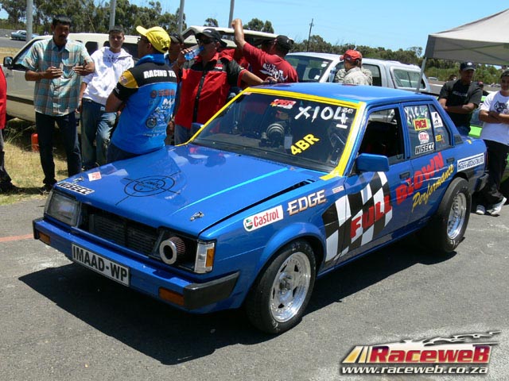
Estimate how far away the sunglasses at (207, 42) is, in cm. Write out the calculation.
Opposite edges: (198, 43), (213, 42)
Actual size ≈ 13.5 cm
Apparent size = √((213 - 198)² + (43 - 42)²) = 15 px
Focal length ≈ 590 px
Distance from the camera = focal length × actual size / apparent size = 590 × 13.5 / 15 = 531.0 cm
